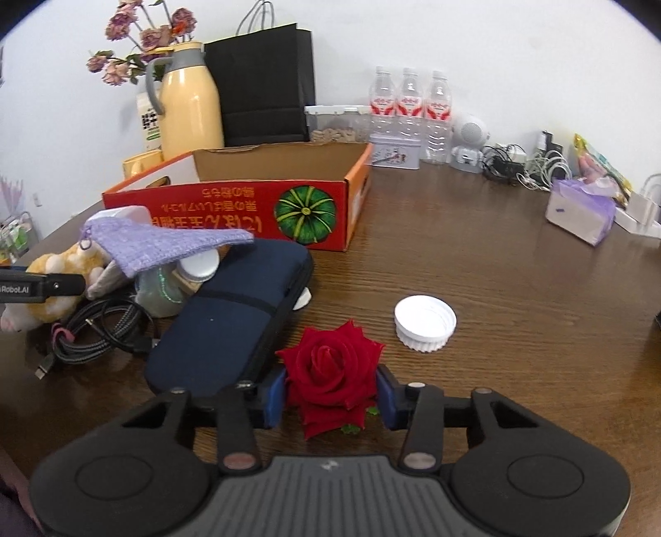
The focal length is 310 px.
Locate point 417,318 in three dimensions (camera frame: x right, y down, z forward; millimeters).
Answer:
(56, 13, 196)

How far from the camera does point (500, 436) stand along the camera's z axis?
0.060 meters

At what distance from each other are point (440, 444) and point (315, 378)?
7.4 cm

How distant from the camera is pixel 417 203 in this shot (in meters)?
0.415

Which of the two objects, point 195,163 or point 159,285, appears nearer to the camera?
point 159,285

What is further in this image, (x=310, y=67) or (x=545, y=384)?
(x=310, y=67)

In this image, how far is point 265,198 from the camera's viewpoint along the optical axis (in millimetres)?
270

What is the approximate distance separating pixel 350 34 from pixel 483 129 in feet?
1.265

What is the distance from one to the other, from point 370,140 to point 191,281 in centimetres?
51.6

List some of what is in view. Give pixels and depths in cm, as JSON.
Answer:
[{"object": "loose white cap", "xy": [425, 324], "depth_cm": 19.1}, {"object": "purple cloth", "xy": [165, 243], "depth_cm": 16.6}, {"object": "navy pouch", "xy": [231, 317], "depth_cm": 17.3}, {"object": "brown table", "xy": [496, 269], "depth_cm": 27.5}, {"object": "red carton", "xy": [248, 210], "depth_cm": 28.2}]

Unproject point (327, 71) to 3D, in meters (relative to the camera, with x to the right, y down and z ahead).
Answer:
(-0.009, -0.546, 0.596)

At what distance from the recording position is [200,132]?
1.709ft

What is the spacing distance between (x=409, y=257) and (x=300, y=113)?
47.6cm

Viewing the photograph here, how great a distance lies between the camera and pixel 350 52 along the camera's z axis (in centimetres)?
55.6

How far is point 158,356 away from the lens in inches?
6.26

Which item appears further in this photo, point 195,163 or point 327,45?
point 327,45

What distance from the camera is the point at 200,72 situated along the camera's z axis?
0.463 metres

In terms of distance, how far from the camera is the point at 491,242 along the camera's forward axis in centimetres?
32.2
